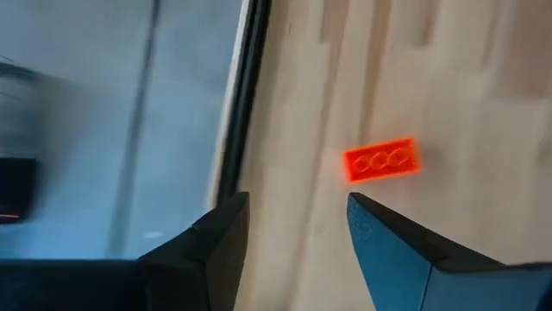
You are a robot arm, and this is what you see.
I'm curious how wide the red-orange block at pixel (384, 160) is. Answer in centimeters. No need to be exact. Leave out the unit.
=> 3
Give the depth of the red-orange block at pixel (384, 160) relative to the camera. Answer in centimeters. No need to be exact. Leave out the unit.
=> 26
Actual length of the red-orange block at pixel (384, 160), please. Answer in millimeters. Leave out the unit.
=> 64
